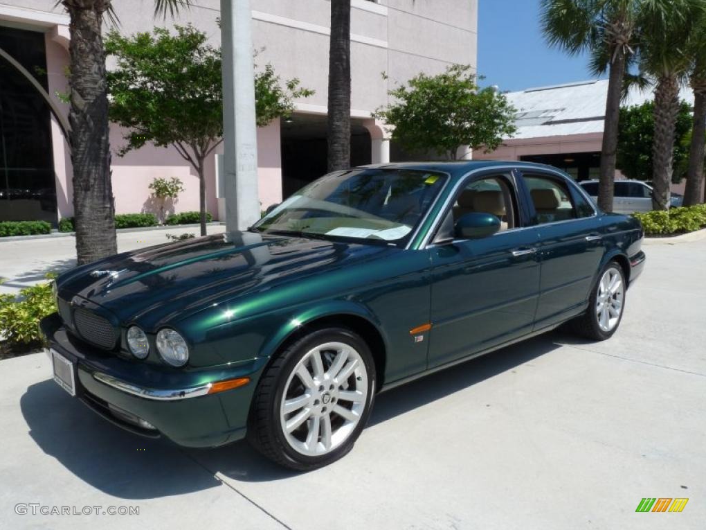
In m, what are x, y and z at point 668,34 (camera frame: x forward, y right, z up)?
(14.25, 7.54, 5.51)

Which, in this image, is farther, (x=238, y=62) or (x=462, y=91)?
(x=462, y=91)

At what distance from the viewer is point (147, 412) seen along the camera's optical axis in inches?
106

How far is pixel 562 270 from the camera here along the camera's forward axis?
462cm

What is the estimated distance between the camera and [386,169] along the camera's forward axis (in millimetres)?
4402

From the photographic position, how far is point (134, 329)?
2.84 metres

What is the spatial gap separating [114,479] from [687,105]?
26627 mm

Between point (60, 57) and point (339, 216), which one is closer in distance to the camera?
point (339, 216)

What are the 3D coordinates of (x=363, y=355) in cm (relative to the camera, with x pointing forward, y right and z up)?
(324, 5, -49)

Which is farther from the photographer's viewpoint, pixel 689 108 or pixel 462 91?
pixel 689 108

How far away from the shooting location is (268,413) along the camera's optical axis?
286 centimetres

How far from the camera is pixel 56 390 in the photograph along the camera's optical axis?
420 centimetres

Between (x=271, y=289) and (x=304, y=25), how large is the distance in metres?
18.6

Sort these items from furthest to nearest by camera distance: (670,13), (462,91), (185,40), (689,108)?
(689,108) → (462,91) → (670,13) → (185,40)

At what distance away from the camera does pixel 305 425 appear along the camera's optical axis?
3.15 metres

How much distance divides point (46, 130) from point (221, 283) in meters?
15.7

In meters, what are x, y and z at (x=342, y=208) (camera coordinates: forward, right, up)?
(4.14, -0.07, 0.39)

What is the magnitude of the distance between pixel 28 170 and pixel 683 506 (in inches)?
679

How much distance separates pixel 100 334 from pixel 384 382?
157 centimetres

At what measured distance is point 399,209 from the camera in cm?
388

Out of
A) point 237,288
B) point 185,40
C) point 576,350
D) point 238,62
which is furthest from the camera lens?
point 185,40

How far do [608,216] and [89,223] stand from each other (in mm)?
5034

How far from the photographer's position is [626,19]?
13566 millimetres
